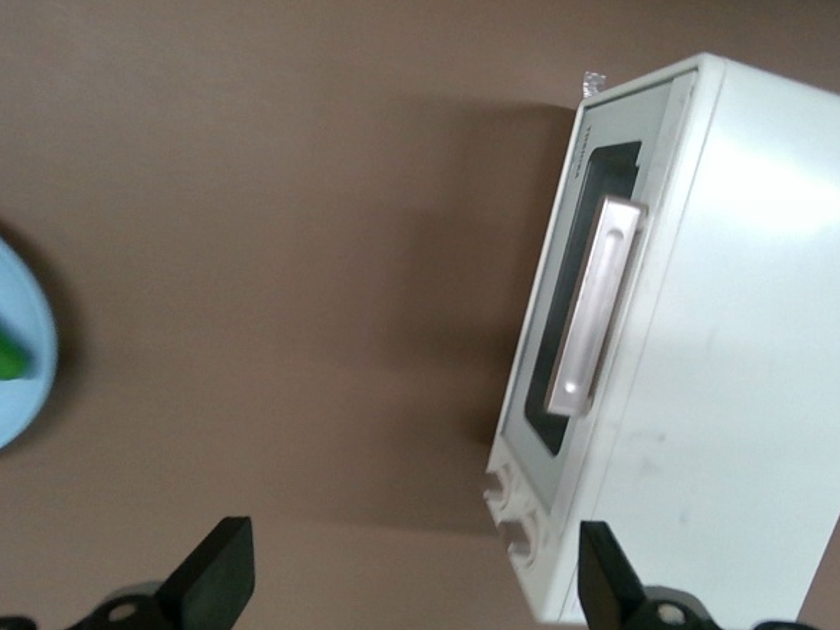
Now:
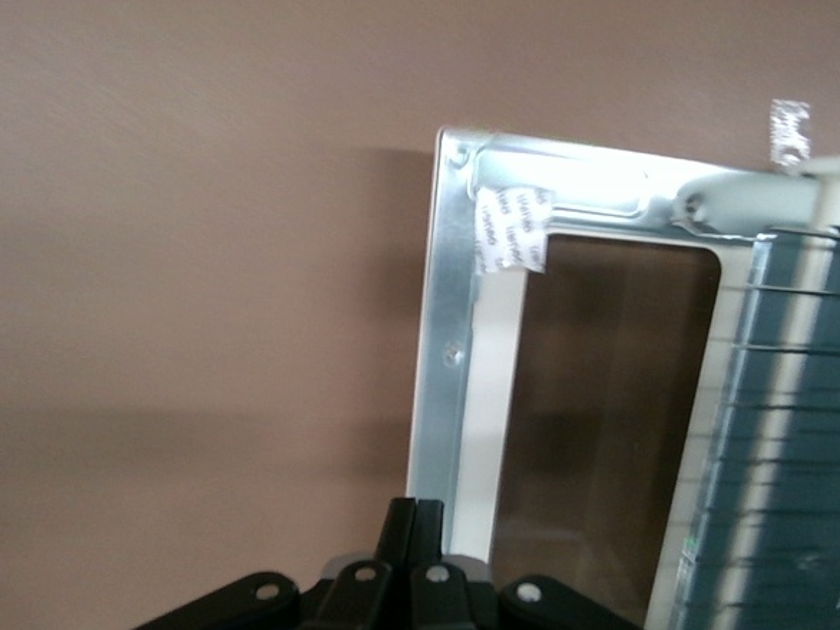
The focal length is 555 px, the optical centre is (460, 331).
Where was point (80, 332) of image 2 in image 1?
[185, 140]
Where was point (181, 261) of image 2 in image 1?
[245, 109]
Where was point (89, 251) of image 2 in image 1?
[197, 95]
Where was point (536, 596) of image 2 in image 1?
on the gripper
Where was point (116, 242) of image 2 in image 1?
[212, 93]
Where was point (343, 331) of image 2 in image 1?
[329, 164]
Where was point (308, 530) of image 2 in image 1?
[294, 284]
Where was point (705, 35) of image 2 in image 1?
[547, 29]
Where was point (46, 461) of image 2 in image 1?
[153, 213]
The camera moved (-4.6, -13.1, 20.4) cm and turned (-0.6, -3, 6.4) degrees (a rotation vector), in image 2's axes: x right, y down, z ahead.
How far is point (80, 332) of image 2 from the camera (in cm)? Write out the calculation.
Match in image 1: (185, 140)
Lens distortion: small
Without the rotation = (185, 140) rotated by (0.6, 3, -6.4) degrees = (200, 168)
Parallax in y = 168 - 332 = -164 px
Pixels from centre = 168 - 331 = -163 px
Depth = (focal length · move down - pixels from centre · move ahead) / parallax = (555 · (-13.1) - (-163) · 20.4) / (-164) = (-7270.5 - (-3325.2)) / (-164) = -3945.3 / (-164) = 24.1 cm
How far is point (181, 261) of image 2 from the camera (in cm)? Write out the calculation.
Match in image 1: (245, 109)
Lens distortion: small
Without the rotation = (245, 109) rotated by (0.6, 3, -6.4) degrees = (254, 130)
Parallax in y = 130 - 261 = -131 px
Pixels from centre = 130 - 331 = -201 px
Depth = (focal length · move down - pixels from centre · move ahead) / parallax = (555 · (-13.1) - (-201) · 20.4) / (-131) = (-7270.5 - (-4100.4)) / (-131) = -3170.1 / (-131) = 24.2 cm
